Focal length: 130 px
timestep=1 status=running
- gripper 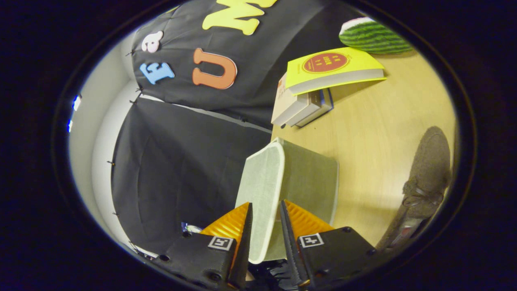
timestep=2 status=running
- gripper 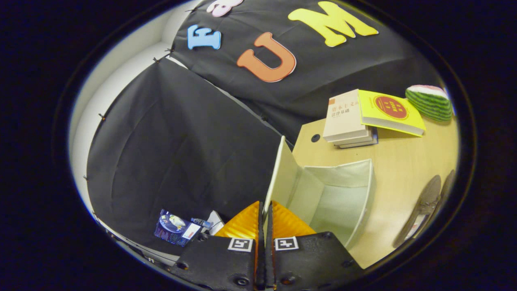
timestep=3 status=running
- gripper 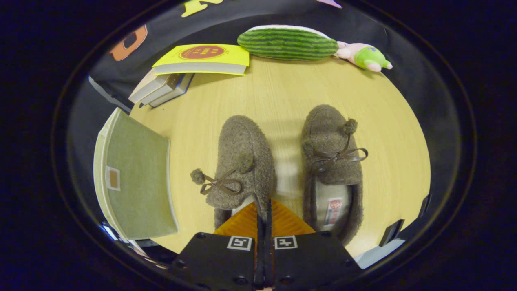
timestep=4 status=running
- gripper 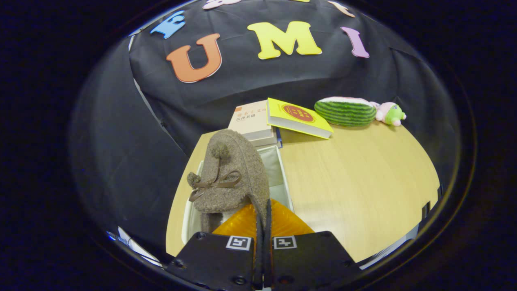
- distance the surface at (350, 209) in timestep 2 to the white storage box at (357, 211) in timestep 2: 1 inch
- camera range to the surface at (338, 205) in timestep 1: 9 inches
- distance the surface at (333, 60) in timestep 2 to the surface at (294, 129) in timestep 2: 26 inches
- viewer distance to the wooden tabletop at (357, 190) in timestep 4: 11 inches
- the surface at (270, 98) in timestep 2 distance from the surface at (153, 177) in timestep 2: 43 inches
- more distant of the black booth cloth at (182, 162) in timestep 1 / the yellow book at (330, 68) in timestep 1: the black booth cloth
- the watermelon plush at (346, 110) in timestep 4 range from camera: 16 inches
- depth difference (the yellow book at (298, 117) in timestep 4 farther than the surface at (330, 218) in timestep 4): 8 inches
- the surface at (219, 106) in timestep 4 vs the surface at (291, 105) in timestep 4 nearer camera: the surface at (291, 105) in timestep 4
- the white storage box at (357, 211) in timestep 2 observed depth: 10 inches
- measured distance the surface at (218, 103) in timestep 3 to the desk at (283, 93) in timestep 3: 6 inches
